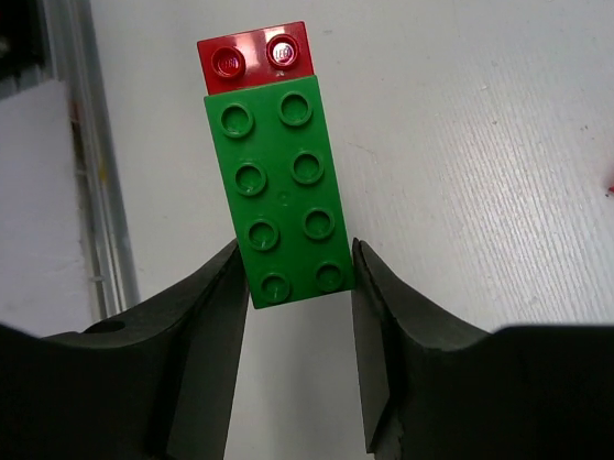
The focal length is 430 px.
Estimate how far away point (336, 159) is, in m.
0.31
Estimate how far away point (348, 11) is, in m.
0.32
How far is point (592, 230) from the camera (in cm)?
26.1
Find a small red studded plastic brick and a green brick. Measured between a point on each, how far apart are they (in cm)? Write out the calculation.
Small red studded plastic brick: pixel (260, 57), depth ≈ 12.1 cm
Green brick: pixel (270, 130), depth ≈ 11.8 cm
Gap in the image plane ≈ 2.1 cm
Depth gap = 12.1 − 11.8 = 0.3 cm
Straight-line distance = √(gap in the image plane² + depth gap²) = √(2.1² + 0.3²) = 2.1 cm
